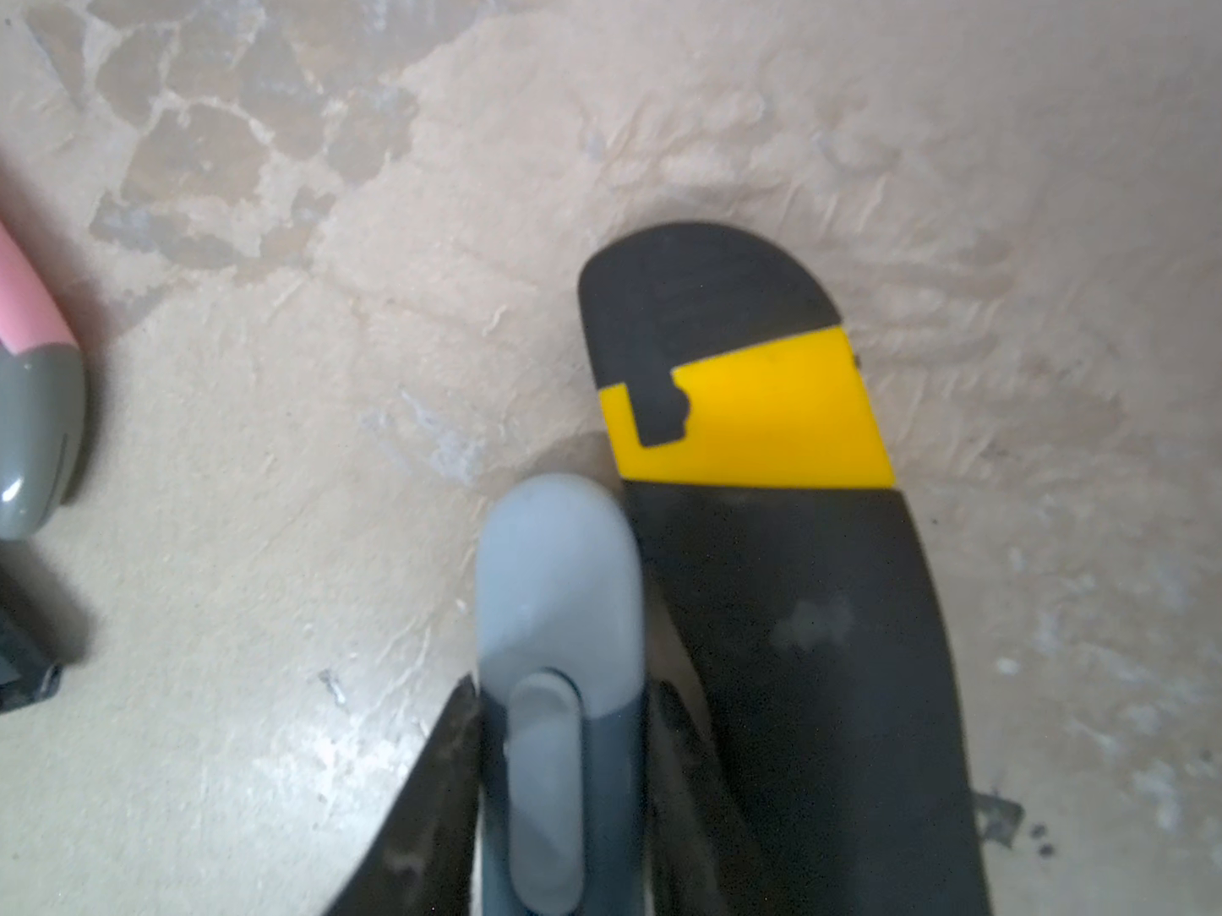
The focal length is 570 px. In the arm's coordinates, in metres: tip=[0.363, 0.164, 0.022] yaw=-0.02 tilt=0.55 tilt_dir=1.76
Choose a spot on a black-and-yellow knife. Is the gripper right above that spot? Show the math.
Black-and-yellow knife: at (766, 502)
Going straight down, the gripper lands at: (564, 728)
Error right in the picture: about 0.031 m
Error up in the picture: about 0.037 m
Picture right, in the arm's axes = (cos(yaw), sin(yaw)) = (cos(-0.02), sin(-0.02)) = (1.000, -0.020)
Picture up, in the arm's axes = (-sin(yaw), cos(yaw)) = (0.020, 1.000)
Move = error right * picture right + error up * picture up = 0.031 * (1.000, -0.020) + 0.037 * (0.020, 1.000) = (0.032, 0.036) m
Target = tip + move = (0.363, 0.164) + (0.032, 0.036) = (0.395, 0.200) m
Length of the move = sqrt(0.032^2 + 0.036^2) = 0.048 m
Lined up (within 0.02 m)? 0.048 >= 0.02, so no
